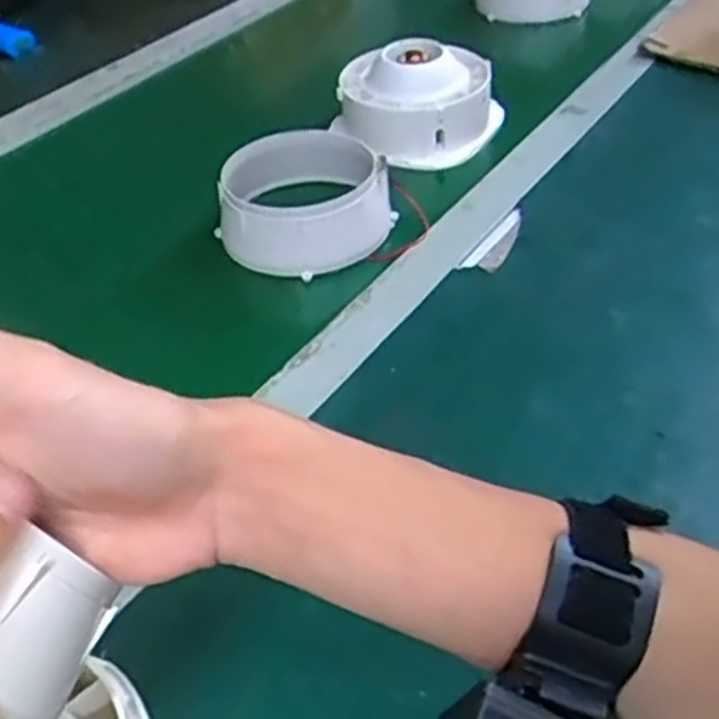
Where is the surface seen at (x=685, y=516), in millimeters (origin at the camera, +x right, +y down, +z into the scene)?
(161, 77, 416)

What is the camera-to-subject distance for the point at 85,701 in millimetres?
326

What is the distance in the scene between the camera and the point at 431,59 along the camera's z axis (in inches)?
27.35

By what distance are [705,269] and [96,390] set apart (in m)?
0.43

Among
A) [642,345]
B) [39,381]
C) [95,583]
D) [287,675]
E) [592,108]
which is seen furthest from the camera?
[592,108]

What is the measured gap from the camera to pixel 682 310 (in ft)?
1.69

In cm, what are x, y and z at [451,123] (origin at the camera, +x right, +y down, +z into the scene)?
(7.4, -18.9, 67.3)

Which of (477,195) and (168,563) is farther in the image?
(477,195)

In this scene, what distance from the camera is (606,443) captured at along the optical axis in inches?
17.86

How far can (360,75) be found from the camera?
71.6 centimetres

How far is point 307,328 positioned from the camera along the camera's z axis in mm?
638

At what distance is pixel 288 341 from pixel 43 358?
1.359 feet

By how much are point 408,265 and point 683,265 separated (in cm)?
18.0

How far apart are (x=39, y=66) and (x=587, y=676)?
2.743 feet

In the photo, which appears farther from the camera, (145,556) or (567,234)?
(567,234)

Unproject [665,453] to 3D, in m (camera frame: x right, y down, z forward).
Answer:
(0.161, 0.049, 0.444)

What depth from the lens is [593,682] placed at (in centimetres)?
27.2

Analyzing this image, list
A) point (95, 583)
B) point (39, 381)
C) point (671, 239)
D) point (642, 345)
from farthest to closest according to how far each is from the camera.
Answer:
point (671, 239), point (642, 345), point (95, 583), point (39, 381)

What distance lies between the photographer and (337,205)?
57.5 centimetres

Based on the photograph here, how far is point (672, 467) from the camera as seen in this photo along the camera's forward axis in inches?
17.15

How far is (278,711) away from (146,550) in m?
0.13

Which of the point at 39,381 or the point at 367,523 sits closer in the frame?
the point at 39,381

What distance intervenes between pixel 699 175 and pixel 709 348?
7.30 inches
